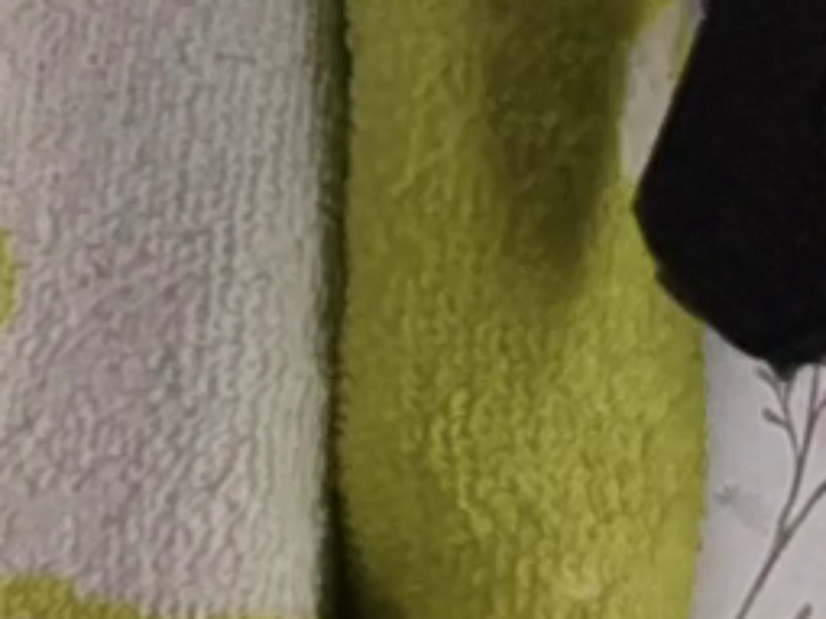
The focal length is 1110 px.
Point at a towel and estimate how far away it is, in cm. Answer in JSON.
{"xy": [519, 390], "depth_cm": 8.2}
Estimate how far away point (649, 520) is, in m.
0.084
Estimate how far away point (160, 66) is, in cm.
9.4
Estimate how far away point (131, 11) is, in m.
0.095
